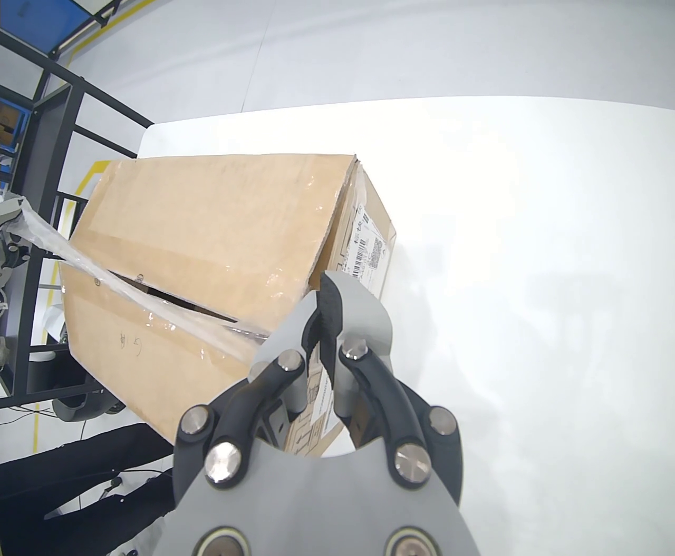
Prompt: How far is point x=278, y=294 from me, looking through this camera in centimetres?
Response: 14.6

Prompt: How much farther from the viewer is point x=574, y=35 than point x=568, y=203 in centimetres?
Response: 51.3

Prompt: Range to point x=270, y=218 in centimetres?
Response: 16.3

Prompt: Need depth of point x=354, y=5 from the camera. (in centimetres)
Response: 110.8

